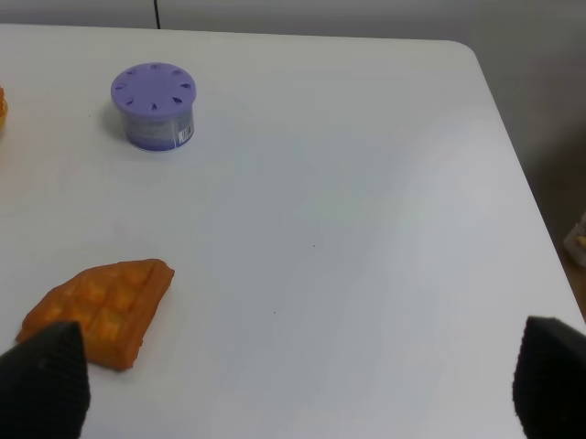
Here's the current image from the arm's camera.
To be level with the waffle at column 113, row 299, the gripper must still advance 254 millimeters.
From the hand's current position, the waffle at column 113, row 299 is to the left.
